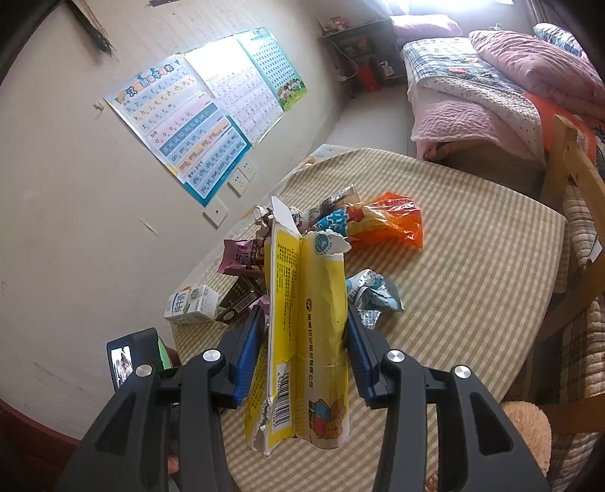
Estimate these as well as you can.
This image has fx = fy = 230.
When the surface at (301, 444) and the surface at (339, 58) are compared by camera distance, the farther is the surface at (339, 58).
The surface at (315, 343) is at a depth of 97 millimetres.
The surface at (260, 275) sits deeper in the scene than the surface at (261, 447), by 229 millimetres.
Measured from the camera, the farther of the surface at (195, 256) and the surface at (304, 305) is the surface at (195, 256).
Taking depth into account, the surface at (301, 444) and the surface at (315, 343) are 185 millimetres apart.
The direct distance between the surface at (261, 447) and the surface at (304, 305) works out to 72 millimetres.
